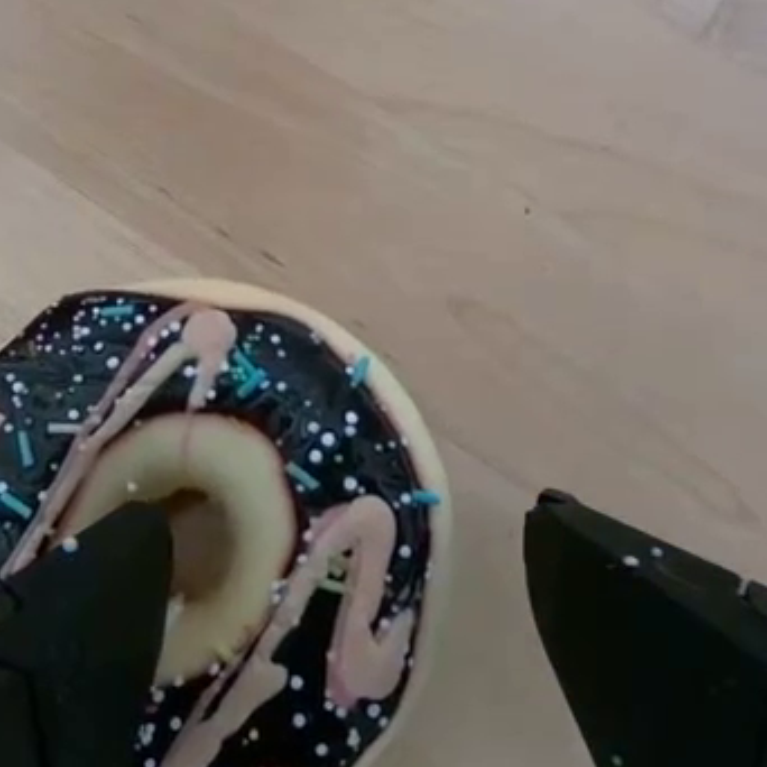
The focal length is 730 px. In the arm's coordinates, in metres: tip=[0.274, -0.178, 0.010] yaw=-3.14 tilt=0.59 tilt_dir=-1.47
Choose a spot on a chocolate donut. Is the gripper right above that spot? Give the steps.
Chocolate donut: pixel (297, 550)
Spot straight below the gripper: (350, 522)
Error right in the picture: about -0.008 m
Error up in the picture: about -0.005 m
Picture right, in the arm's axes = (cos(yaw), sin(yaw)) = (cos(-3.14), sin(-3.14)) = (-1.000, -0.002)
Picture up, in the arm's axes = (-sin(yaw), cos(yaw)) = (0.002, -1.000)
Move = error right * picture right + error up * picture up = -0.008 * (-1.000, -0.002) + (-0.005) * (0.002, -1.000) = (0.008, 0.005) m
New position = tip + move = (0.274, -0.178) + (0.008, 0.005) = (0.282, -0.173) m
Length of the move = sqrt(0.008^2 + 0.005^2) = 0.009 m
Lined up (within 0.02 m)? 0.009 < 0.02, so yes
